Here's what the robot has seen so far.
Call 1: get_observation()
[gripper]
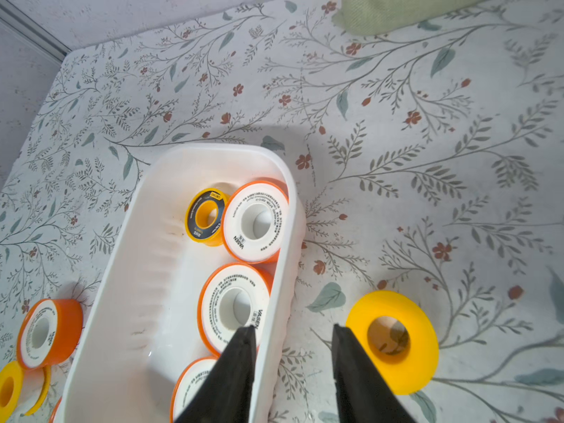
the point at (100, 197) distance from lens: 36.5 centimeters.
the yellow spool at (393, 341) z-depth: 17.7 centimeters.
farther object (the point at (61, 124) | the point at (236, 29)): The point at (61, 124).
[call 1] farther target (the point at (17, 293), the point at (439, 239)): The point at (17, 293).
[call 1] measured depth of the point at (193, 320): 24.7 centimeters.
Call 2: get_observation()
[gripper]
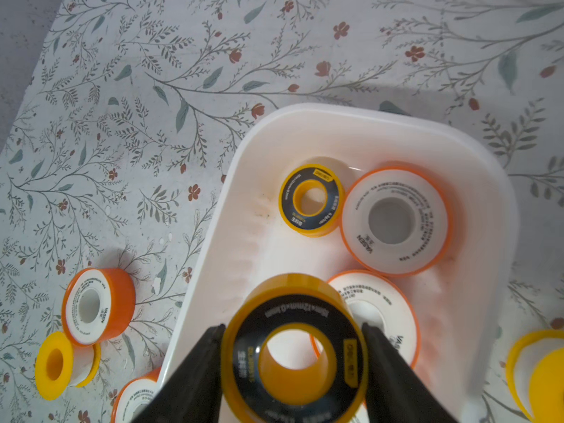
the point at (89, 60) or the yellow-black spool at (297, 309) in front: The yellow-black spool at (297, 309).
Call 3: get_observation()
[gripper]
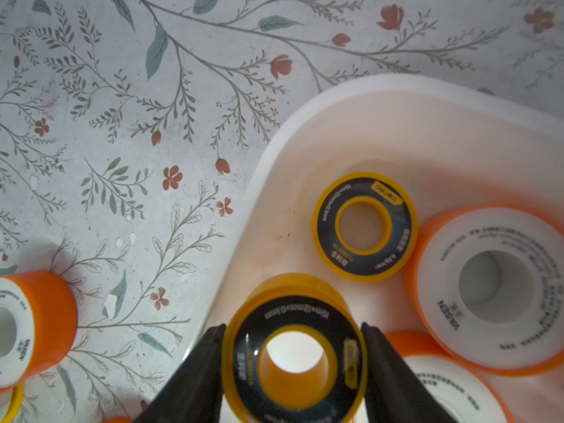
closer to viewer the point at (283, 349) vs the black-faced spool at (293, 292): The black-faced spool at (293, 292).
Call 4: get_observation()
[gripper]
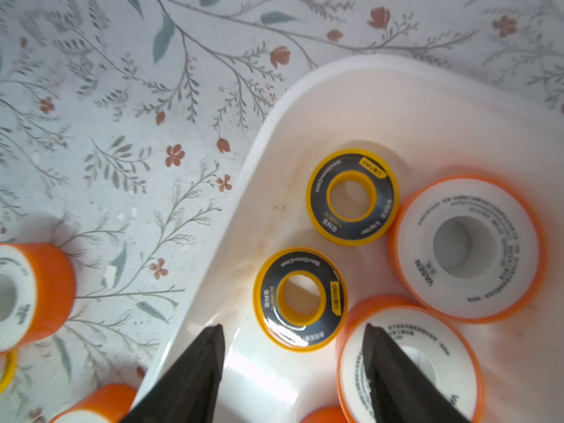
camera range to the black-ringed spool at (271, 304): 14.3 centimeters.
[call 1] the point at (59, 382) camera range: 29.7 centimeters.
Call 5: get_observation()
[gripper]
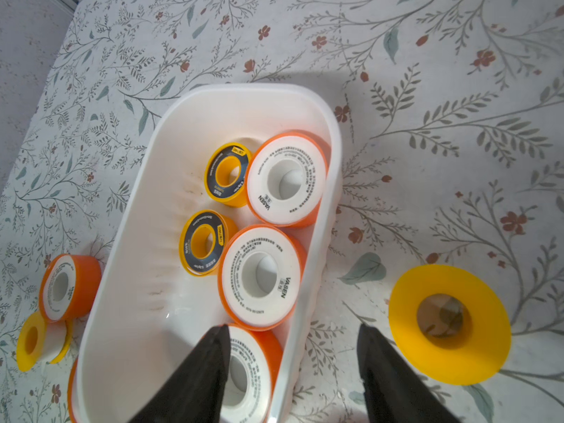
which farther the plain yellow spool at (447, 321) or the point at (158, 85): The point at (158, 85).
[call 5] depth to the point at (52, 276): 30.3 centimeters.
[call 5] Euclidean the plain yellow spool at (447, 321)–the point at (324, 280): 8.3 centimeters.
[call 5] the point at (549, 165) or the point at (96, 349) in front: The point at (549, 165).
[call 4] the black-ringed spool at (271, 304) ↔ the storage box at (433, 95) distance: 13.0 centimeters.
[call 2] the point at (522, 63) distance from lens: 17.2 centimeters.
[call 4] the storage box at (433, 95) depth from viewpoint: 10.0 centimeters.
